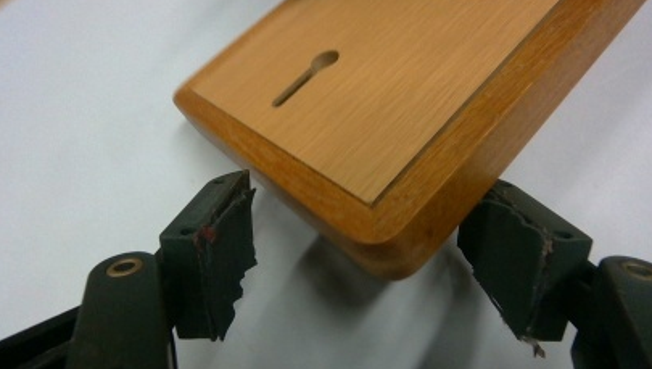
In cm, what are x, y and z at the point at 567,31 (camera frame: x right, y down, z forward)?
(5.8, -3.7, 8.3)

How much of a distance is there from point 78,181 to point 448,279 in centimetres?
16.8

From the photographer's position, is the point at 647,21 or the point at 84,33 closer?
the point at 647,21

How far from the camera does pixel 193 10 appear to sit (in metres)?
0.213

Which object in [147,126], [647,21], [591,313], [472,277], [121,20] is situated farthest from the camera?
[121,20]

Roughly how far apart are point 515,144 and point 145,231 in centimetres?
13.5

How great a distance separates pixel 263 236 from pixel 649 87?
0.147 metres

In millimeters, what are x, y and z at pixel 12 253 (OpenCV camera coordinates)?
(-138, 30, 152)

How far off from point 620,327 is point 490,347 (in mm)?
50

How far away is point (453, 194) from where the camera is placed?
0.071m

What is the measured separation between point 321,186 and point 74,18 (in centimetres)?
26.6

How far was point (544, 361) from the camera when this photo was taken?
8.4 cm

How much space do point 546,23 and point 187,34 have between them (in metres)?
0.186

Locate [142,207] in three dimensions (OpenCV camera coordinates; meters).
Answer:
(-0.078, 0.010, 0.148)

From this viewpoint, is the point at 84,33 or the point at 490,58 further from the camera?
the point at 84,33

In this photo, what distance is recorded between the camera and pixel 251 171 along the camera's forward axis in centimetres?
10.0

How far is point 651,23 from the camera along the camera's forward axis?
135mm

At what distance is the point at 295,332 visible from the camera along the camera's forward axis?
0.109m

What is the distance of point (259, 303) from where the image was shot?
0.117 m

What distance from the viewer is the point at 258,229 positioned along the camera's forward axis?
13.0 cm

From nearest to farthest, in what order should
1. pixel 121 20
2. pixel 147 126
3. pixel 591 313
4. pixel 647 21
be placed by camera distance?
pixel 591 313 → pixel 647 21 → pixel 147 126 → pixel 121 20

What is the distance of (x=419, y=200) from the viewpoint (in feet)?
0.259

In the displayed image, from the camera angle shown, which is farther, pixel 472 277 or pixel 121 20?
pixel 121 20
